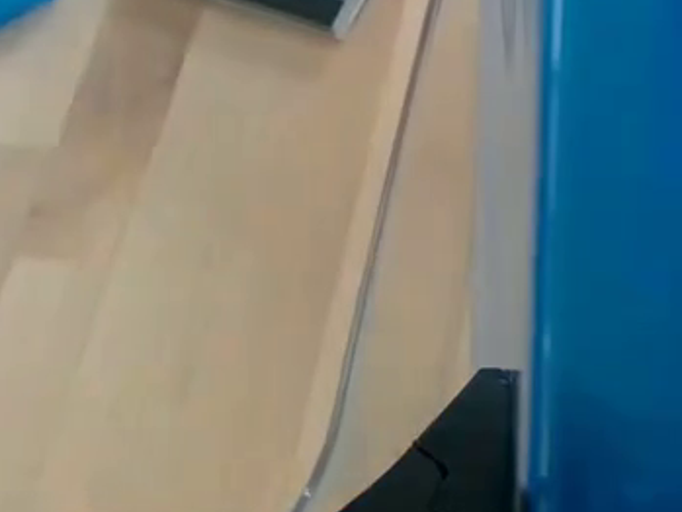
Input: What's the depth to the spot at pixel <34, 503>?
a: 43.8cm b: 24.0cm
Output: b
Input: What distance separates the spot at pixel <407, 170> from the camera?
a: 6.9cm b: 12.9cm c: 24.1cm
Output: c
Input: 40cm: is the spot at pixel <413, 307> farther than that from the camera?
a: No b: Yes
Output: a
Input: Is the spot at pixel <92, 22> further away from the camera than the spot at pixel <206, 397>?
a: Yes b: No
Output: a
